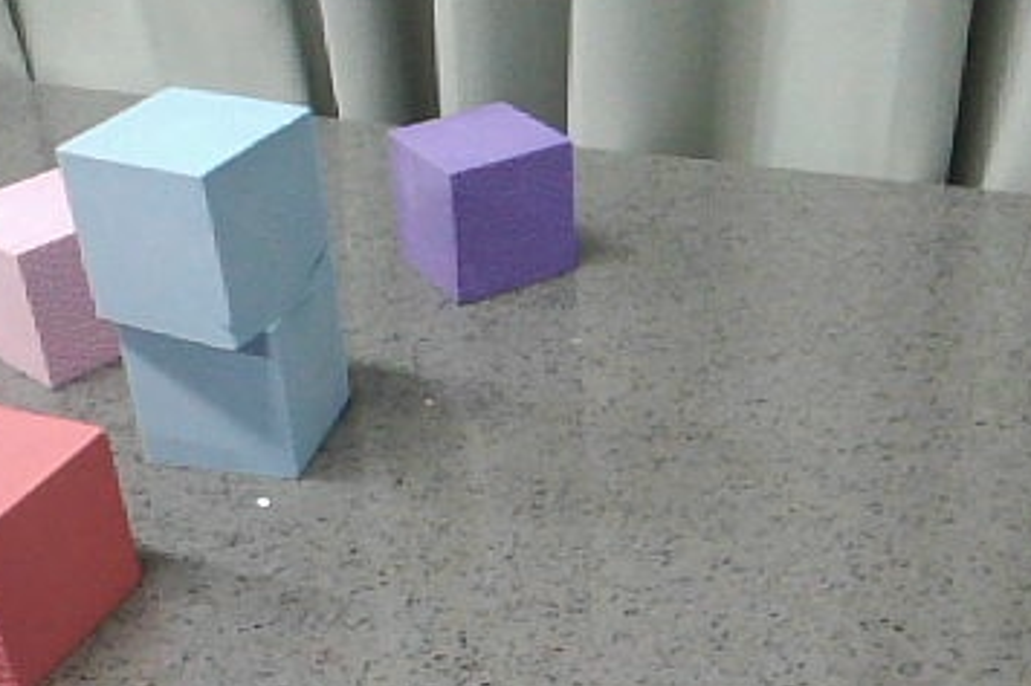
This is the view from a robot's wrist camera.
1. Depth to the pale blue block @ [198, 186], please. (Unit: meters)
0.434 m
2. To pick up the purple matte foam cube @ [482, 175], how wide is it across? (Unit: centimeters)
7.8 cm
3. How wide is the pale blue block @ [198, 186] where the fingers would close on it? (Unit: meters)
0.083 m
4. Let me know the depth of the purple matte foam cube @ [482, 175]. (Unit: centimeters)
58.8 cm
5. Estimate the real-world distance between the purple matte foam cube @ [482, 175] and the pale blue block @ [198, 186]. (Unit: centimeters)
18.3 cm
